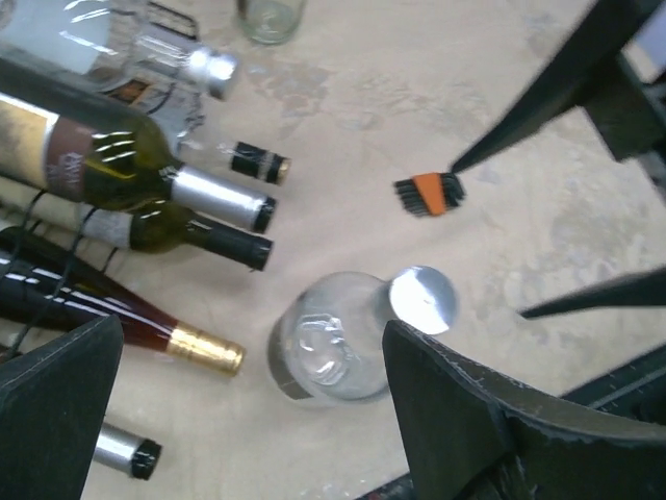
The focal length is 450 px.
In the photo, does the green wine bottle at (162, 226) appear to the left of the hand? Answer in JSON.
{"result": true}
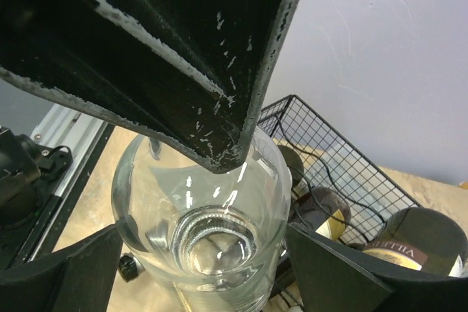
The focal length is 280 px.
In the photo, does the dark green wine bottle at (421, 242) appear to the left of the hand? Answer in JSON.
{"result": false}
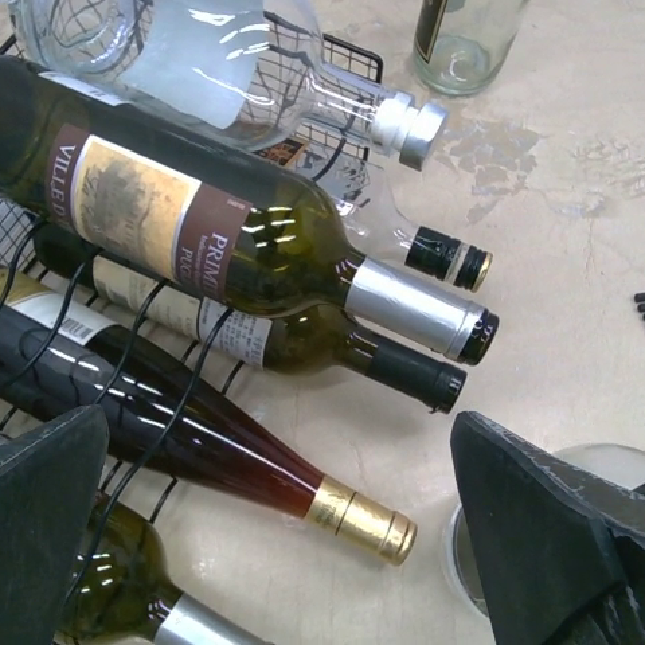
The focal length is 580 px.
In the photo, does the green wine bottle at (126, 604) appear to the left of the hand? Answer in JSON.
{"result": true}
